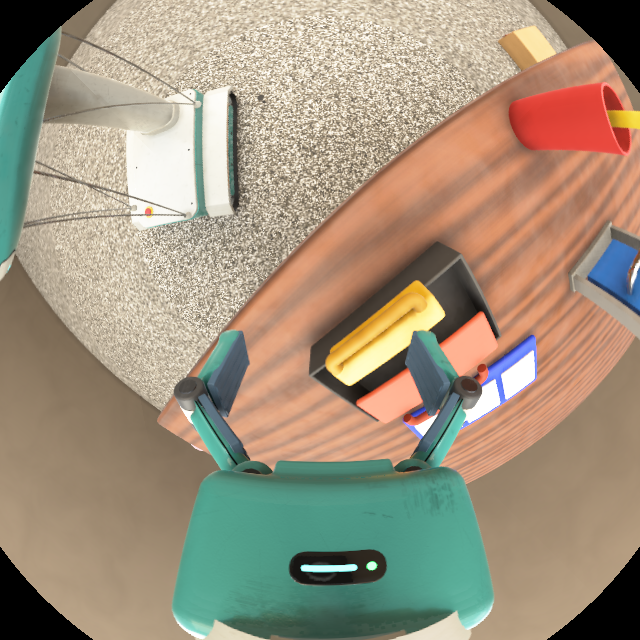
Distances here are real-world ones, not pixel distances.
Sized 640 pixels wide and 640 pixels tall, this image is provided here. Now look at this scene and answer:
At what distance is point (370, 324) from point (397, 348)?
0.119ft

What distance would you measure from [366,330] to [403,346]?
0.128 feet

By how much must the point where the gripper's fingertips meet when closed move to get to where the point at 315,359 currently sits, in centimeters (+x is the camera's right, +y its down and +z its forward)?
(-1.0, 2.9, 13.0)

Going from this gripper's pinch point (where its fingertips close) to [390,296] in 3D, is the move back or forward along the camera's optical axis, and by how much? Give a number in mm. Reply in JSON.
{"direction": "forward", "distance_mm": 96}

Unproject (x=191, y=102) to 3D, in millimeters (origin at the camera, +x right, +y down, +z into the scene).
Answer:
(-447, -756, 482)

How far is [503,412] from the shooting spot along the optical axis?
396 mm

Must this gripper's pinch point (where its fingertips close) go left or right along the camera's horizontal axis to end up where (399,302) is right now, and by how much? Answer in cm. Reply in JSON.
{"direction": "right", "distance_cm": 4.6}

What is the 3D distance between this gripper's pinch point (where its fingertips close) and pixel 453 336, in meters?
0.154

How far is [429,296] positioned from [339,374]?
92 mm

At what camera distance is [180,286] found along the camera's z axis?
1075 mm

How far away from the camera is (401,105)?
0.648 metres

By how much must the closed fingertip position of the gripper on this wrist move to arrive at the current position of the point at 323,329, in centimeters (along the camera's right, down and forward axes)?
(-0.1, -0.4, 15.2)

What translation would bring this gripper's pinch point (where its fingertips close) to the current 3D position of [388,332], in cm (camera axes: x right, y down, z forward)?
(4.5, -0.7, 3.0)

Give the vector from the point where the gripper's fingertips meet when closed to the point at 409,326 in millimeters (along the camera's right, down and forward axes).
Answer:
(60, -11, 27)

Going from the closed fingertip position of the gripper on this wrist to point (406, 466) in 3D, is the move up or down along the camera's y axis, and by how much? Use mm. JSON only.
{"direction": "down", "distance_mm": 29}

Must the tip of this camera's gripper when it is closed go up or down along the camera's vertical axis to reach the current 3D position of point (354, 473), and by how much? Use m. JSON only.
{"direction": "down", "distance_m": 0.024}

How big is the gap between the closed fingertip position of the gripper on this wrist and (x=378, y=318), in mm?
41

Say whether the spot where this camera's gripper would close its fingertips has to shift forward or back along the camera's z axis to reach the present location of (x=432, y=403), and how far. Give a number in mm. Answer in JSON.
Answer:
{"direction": "back", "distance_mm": 37}

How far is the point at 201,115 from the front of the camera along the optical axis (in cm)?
55.2

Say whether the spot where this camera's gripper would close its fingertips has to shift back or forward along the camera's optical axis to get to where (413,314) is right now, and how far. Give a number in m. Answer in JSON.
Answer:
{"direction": "forward", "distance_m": 0.022}
